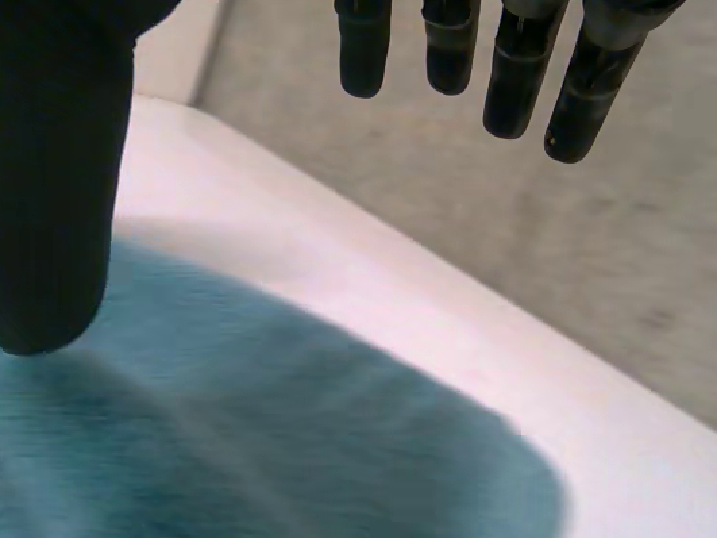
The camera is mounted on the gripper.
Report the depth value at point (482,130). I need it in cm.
66.8 centimetres
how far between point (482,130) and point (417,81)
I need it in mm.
114 millimetres
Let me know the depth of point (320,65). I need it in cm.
78.8 centimetres
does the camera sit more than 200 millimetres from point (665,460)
yes
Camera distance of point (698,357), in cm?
56.4 centimetres
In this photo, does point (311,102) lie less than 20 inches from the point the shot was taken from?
no
